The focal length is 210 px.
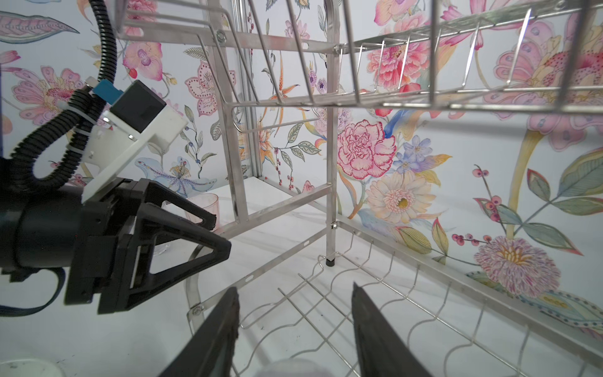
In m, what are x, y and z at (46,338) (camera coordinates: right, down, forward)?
(-0.337, 0.205, 0.289)

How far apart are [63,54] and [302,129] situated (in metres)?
0.576

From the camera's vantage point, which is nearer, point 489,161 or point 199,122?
point 489,161

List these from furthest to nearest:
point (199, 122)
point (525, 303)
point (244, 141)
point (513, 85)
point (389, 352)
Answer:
point (244, 141) > point (199, 122) > point (525, 303) > point (513, 85) > point (389, 352)

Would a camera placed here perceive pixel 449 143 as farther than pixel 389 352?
Yes

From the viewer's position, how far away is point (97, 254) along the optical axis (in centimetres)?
13.8

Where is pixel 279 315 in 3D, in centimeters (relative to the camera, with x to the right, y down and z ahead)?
(-2.0, 18.6, 30.6)

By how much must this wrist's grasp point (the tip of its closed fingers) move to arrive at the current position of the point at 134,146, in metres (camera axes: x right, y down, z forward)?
(-0.120, -0.073, 0.066)

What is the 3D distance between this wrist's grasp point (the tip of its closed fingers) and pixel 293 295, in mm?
270

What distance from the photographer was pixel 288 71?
60.4cm

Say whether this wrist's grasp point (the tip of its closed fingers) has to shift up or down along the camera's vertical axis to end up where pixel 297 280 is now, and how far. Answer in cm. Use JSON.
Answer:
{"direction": "down", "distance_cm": 11.3}

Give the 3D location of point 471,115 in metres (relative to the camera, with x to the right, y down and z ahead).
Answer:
(0.281, -0.094, 0.333)

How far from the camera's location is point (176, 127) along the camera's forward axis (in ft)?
0.579

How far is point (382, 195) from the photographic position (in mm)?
477

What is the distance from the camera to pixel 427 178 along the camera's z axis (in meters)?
0.401

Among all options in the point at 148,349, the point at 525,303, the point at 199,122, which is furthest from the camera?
the point at 199,122

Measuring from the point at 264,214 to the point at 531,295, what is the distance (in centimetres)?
42.2

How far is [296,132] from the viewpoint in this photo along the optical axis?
25.31 inches

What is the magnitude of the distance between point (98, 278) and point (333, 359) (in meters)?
0.253

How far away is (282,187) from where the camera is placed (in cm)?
76.1

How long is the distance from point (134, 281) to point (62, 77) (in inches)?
23.74

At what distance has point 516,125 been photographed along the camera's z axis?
0.299 metres

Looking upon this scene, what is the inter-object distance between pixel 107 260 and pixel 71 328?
0.291m

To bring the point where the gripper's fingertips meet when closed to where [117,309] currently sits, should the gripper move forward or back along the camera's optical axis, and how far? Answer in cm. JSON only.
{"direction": "forward", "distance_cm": 4.4}

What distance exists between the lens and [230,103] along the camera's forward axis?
0.643 feet

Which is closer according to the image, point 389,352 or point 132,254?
point 389,352

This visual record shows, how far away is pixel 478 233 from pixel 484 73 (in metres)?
0.240
